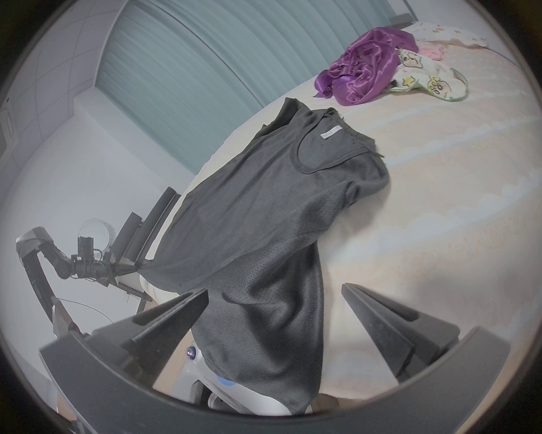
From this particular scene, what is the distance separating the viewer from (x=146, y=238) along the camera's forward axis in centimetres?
154.3

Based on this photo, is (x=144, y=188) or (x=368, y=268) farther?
(x=144, y=188)

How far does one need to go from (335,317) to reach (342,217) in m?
0.071

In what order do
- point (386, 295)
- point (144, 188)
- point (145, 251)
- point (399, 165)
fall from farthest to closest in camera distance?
1. point (144, 188)
2. point (145, 251)
3. point (399, 165)
4. point (386, 295)

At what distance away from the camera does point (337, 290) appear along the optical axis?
81mm

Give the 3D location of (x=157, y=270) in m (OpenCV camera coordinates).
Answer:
(-0.296, 0.138, 0.308)

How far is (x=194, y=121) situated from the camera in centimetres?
156.5

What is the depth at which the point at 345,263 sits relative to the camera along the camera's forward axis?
0.087 m

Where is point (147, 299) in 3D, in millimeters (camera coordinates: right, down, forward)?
(-1611, 1069, 1399)

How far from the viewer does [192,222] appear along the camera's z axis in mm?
317

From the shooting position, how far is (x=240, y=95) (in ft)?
4.150

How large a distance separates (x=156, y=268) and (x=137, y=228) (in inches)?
74.34

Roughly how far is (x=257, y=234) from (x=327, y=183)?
8.7 centimetres

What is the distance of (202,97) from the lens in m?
1.309

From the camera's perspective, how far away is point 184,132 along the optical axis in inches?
66.99

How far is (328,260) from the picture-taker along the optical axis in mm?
96

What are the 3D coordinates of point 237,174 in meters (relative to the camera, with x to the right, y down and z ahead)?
(-0.070, -0.090, 0.300)

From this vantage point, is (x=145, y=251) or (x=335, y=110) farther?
(x=145, y=251)

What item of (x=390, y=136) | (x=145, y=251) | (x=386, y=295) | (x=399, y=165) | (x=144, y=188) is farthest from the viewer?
(x=144, y=188)

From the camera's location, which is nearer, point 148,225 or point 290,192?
point 290,192

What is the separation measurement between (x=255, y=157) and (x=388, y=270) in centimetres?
29.4

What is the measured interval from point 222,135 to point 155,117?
1098 mm

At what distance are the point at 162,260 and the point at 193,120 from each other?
6.511ft
